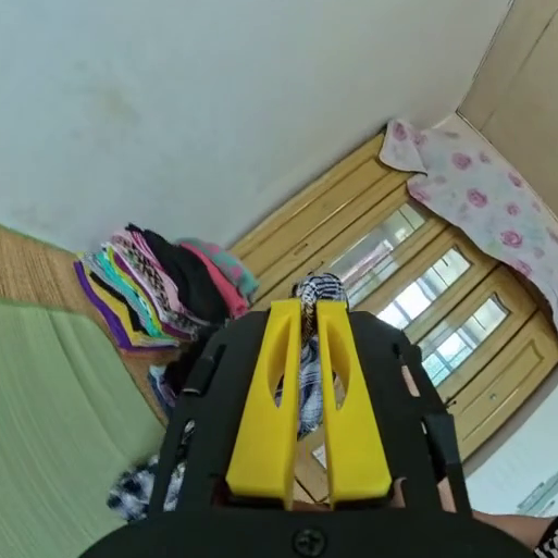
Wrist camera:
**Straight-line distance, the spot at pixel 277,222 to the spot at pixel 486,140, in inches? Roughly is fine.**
65 in

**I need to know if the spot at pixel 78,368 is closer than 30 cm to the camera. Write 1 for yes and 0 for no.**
0

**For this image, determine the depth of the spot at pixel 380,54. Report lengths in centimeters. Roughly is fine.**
111 cm

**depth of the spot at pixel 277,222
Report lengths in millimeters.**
1679 mm

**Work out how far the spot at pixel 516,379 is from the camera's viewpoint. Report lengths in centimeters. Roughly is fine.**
134 cm

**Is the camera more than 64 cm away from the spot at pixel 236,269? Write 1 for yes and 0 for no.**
1

